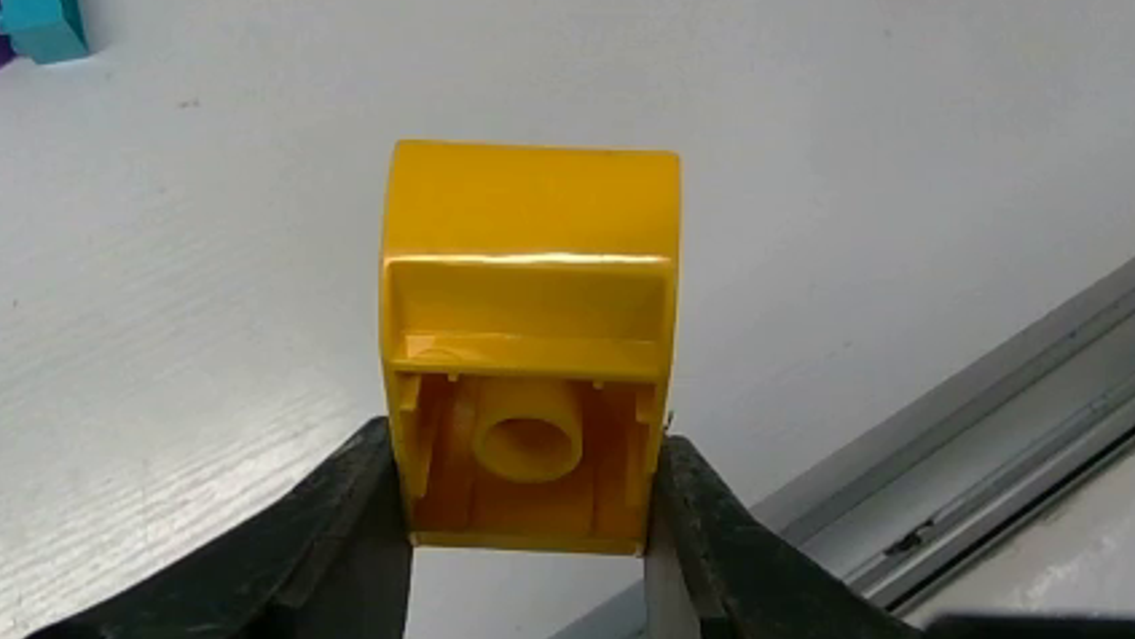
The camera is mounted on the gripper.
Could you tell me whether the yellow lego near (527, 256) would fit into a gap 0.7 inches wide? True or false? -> False.
